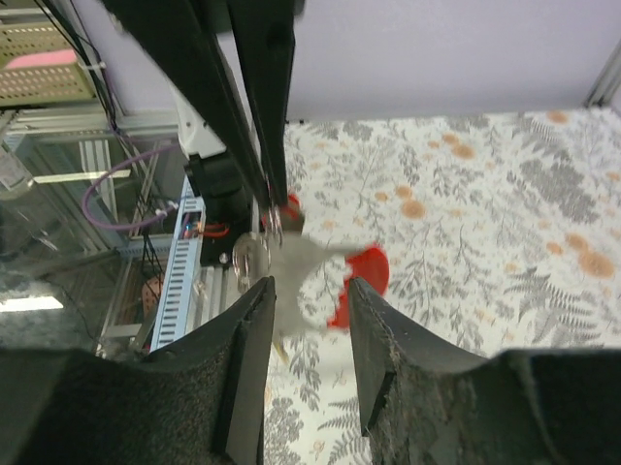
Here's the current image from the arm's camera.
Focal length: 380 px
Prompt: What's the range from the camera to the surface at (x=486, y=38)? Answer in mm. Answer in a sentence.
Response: The estimated depth of the surface at (x=486, y=38) from the camera is 709 mm.

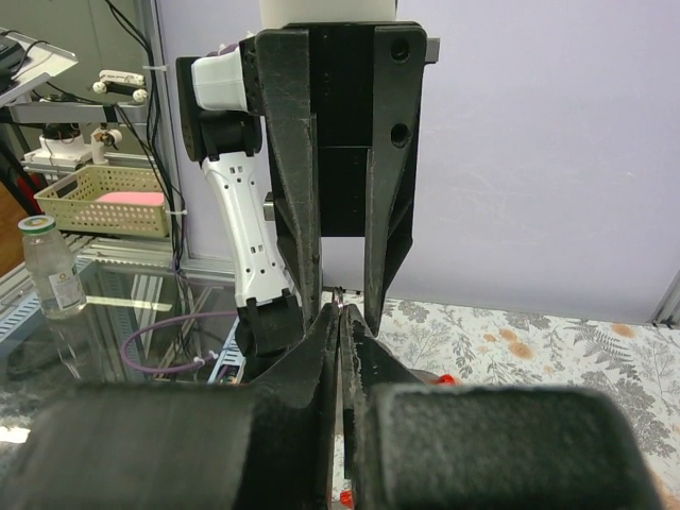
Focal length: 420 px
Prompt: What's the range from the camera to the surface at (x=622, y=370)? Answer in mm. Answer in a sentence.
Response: The estimated depth of the surface at (x=622, y=370) from the camera is 692 mm.

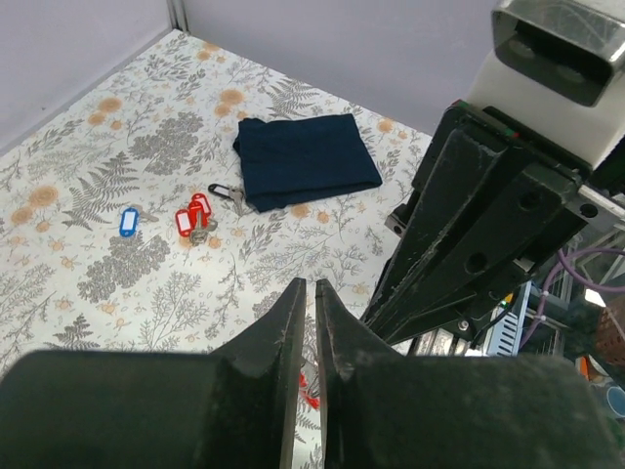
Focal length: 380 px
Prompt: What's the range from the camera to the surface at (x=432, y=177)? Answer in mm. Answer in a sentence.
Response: The estimated depth of the surface at (x=432, y=177) from the camera is 162 mm.

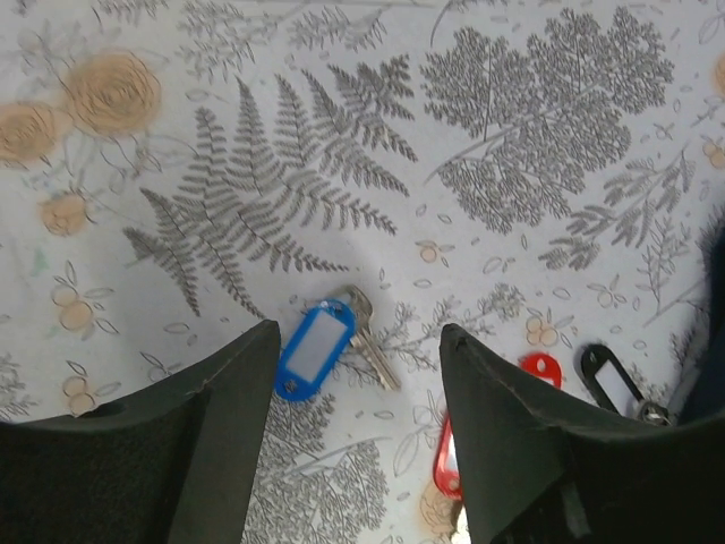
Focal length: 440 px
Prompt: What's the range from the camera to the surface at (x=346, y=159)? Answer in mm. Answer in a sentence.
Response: The estimated depth of the surface at (x=346, y=159) from the camera is 208 mm.

